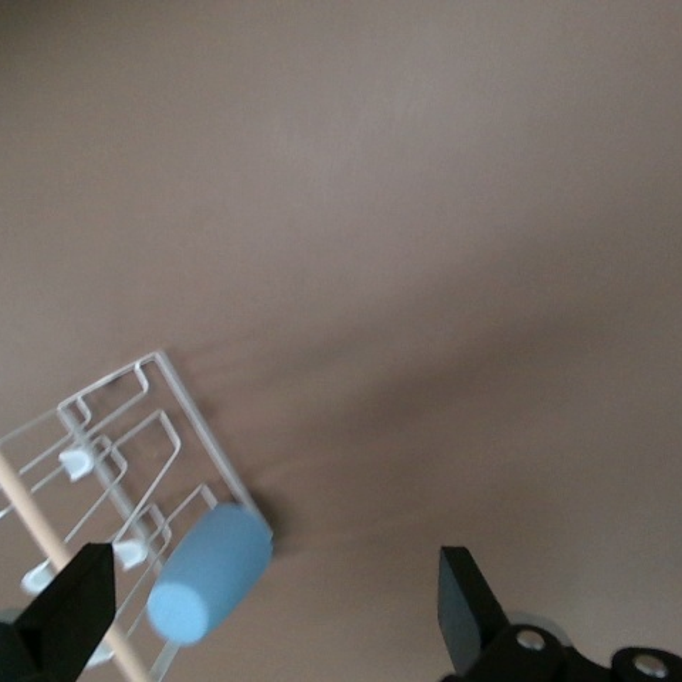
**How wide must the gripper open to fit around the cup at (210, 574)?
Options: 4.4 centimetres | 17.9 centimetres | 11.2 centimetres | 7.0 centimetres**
7.0 centimetres

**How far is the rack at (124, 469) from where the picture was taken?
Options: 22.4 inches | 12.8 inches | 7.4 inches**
22.4 inches

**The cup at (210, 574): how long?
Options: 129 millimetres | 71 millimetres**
129 millimetres

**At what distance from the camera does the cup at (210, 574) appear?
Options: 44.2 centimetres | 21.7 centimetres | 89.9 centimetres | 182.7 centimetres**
44.2 centimetres

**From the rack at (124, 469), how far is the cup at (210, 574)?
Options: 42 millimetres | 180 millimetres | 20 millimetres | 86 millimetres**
180 millimetres

